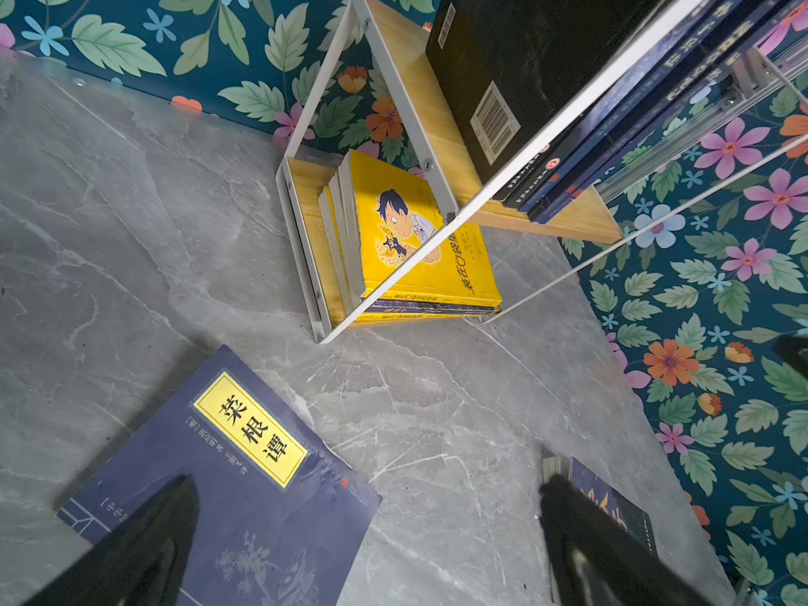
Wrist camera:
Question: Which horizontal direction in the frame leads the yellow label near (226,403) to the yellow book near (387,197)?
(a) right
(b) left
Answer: (a) right

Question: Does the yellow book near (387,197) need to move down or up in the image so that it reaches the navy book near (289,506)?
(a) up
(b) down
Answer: (b) down

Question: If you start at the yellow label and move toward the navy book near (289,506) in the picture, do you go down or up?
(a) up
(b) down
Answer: (b) down

